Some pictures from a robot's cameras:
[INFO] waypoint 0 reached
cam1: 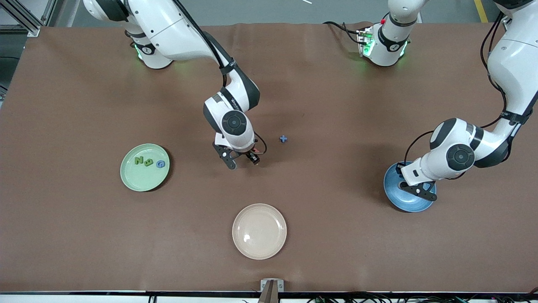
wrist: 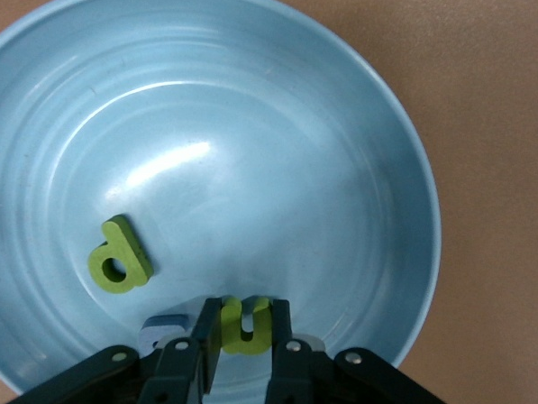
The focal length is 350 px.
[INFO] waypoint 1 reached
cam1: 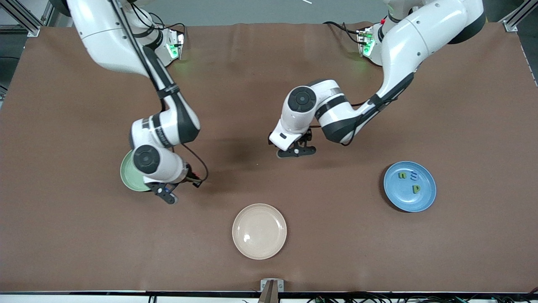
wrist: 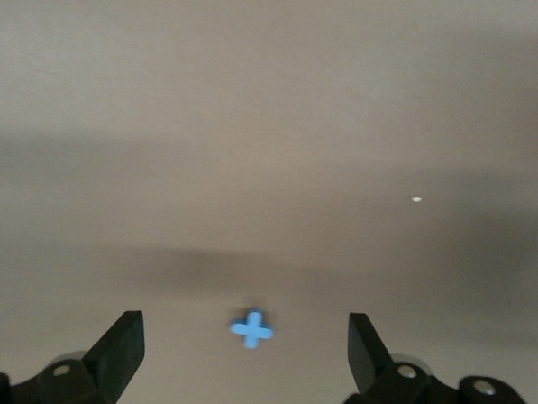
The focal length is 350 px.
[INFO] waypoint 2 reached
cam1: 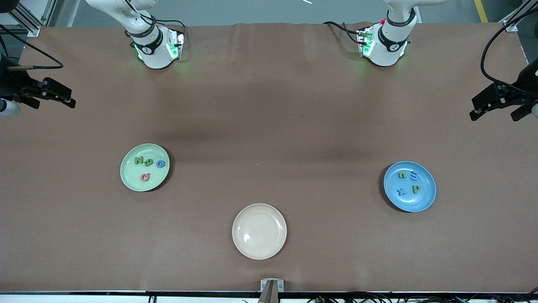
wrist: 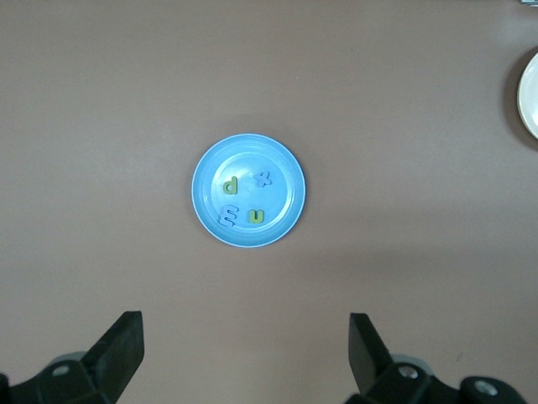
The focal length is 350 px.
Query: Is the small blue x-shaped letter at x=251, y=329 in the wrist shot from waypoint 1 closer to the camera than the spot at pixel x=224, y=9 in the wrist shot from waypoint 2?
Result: Yes.
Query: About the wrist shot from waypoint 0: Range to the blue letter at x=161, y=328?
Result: About 6.4 in.
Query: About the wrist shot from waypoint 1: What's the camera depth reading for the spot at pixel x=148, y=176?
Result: About 9.3 in.
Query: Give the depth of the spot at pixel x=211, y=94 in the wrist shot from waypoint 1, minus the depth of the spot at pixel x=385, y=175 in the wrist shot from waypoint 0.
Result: 3.5 in.
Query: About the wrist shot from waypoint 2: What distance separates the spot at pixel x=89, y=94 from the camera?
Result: About 24.8 in.
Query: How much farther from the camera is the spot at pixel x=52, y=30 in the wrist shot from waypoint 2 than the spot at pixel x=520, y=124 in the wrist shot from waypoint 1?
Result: 15.0 in.
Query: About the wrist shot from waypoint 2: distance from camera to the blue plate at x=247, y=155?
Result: About 24.8 in.
